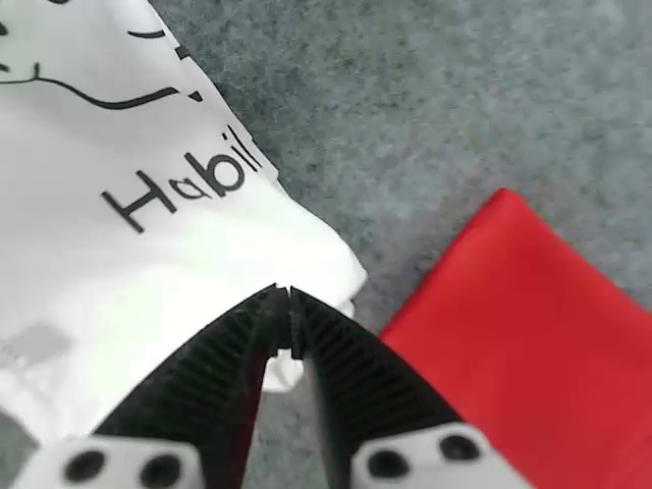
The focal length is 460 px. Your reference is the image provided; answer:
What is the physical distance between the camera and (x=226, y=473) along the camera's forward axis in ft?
0.28

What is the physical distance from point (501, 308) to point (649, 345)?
8.3 centimetres

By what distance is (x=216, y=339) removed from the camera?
0.11 meters

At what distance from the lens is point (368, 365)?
0.330ft

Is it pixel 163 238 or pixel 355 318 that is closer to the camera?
pixel 163 238

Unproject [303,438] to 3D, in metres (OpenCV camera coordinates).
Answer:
(-0.008, 0.095, 0.221)

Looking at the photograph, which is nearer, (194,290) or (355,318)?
(194,290)

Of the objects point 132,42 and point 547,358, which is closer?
point 132,42

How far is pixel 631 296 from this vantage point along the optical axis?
247mm

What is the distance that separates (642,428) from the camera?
23.1 cm

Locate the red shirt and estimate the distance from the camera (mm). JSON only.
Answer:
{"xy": [550, 336], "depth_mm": 219}

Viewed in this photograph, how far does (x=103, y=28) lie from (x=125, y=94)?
0.02 metres

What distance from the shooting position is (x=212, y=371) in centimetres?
9.7

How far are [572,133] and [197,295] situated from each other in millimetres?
184

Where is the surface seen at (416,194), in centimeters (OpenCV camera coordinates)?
(4.3, -2.0, 20.6)

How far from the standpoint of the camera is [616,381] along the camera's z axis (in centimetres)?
22.7

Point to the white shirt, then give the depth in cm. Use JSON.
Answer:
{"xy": [144, 265], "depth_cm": 18.4}

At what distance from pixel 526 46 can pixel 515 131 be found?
0.04 meters

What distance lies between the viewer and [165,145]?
0.18 metres
